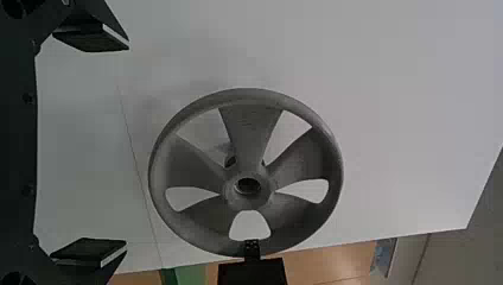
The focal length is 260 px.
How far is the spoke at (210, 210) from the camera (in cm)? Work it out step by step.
Actual size ≈ 6.7 cm
Opposite edges: (195, 203), (231, 221)
Size in the image = √((231 − 195)² + (221 − 203)²) = 40 px
Distance from the camera = focal length × actual size / size in the image = 260 × 6.7 / 40 = 43.5 cm
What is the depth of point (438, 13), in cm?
42.5
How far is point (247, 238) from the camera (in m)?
0.588
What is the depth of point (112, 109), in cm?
42.6
